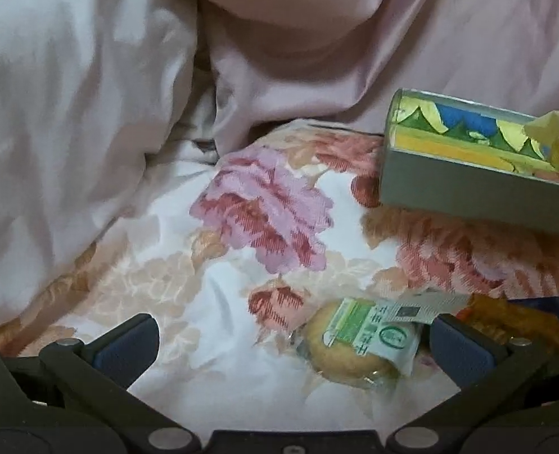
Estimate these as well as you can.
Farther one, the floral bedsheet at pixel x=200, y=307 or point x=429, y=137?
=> Point x=429, y=137
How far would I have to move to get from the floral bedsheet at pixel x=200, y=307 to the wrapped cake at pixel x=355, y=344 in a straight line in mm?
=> Roughly 94 mm
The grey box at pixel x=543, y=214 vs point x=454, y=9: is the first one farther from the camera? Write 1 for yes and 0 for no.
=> 0
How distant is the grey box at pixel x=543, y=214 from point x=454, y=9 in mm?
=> Roughly 411 mm
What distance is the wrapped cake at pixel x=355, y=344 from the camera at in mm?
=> Roughly 201 mm
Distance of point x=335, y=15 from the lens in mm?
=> Roughly 373 mm
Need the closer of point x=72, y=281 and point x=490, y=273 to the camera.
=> Point x=72, y=281
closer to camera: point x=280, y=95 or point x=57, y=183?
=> Point x=57, y=183
